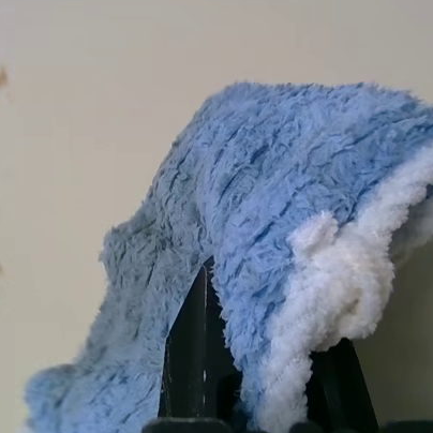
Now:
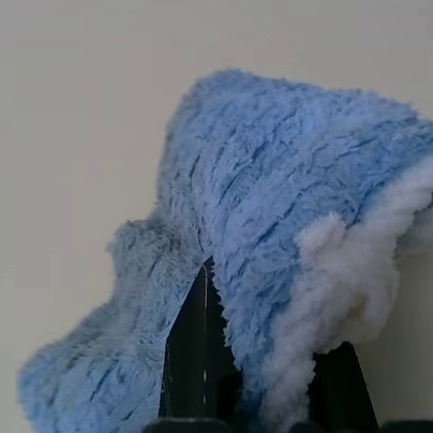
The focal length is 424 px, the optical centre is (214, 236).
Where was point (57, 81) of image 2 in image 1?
[235, 37]
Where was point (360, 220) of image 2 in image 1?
moved
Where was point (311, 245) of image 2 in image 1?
moved
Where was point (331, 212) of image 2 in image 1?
moved
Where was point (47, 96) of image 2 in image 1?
[229, 48]
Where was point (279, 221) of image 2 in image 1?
moved
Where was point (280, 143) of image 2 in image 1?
moved
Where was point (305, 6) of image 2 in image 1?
out of view
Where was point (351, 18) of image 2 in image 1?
out of view
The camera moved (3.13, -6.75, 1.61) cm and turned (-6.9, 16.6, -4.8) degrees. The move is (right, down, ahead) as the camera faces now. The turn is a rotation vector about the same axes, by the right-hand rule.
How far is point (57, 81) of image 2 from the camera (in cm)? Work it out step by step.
Match in image 1: (235, 37)
Lens distortion: small
With the camera's turn undone = (235, 37) rotated by (6.9, -16.6, 4.8) degrees = (128, -38)
Shift in y = -38 - 81 = -119 px
Pixels from centre = -38 - 236 = -274 px
Depth = (focal length * move down - pixels from centre * move ahead) / shift = (424 * (-6.75) - (-274) * 1.61) / (-119) = (-2862 - (-441.14)) / (-119) = -2420.86 / (-119) = 20.3 cm
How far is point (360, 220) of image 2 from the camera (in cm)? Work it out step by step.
Match in image 1: it moved, so can't triangulate
Depth ≈ 8.1 cm
